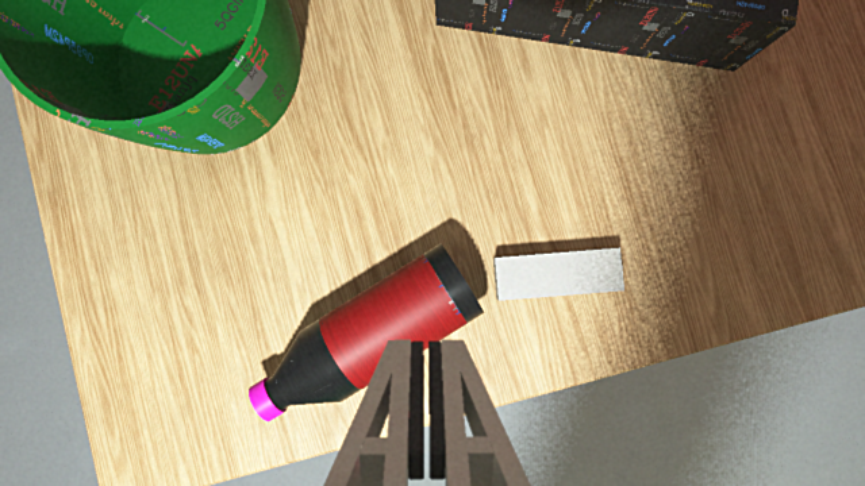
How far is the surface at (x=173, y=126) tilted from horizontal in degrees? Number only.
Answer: 88
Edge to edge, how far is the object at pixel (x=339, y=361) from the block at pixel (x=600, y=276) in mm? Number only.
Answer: 15
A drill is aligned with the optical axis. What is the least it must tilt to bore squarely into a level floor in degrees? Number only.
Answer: 5
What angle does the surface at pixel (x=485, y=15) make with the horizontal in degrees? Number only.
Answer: 90
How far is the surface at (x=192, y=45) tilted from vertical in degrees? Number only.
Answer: 90
